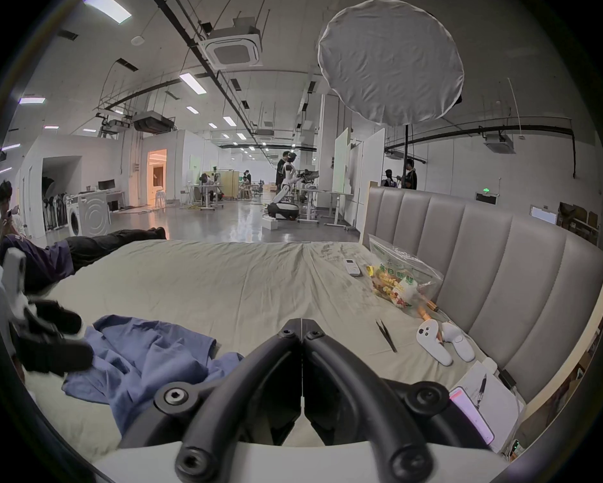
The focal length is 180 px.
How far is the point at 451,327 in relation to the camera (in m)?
0.314

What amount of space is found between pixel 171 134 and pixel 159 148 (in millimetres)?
733

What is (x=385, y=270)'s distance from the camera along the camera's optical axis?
483 millimetres

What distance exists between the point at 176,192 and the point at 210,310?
7220 mm

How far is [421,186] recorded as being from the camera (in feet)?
24.002

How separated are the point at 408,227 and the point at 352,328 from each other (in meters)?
0.459

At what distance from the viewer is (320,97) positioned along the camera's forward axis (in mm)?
5343

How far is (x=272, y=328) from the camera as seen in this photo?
0.401m

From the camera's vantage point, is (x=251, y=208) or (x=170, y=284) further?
(x=251, y=208)

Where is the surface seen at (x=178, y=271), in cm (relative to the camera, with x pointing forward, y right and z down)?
(60.1, -47.7, 11.4)

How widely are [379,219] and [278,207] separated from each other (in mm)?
3275

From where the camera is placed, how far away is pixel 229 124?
20.376ft

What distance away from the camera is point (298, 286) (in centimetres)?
59.3

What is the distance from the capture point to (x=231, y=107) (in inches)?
214.90

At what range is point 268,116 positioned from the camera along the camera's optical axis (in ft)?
21.967

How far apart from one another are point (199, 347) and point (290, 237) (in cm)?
256.3

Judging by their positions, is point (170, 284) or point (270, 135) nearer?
point (170, 284)

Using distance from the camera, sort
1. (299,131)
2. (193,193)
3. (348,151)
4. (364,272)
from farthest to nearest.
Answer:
(299,131) → (193,193) → (348,151) → (364,272)

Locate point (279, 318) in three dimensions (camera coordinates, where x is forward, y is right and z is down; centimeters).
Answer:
(43.7, -5.6, 19.5)

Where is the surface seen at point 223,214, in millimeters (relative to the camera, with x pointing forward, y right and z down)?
(4474, -2044, -713)

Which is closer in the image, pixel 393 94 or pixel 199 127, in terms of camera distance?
pixel 393 94

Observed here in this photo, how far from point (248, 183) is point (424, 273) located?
7.178 metres

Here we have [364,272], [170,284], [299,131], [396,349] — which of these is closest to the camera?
[396,349]
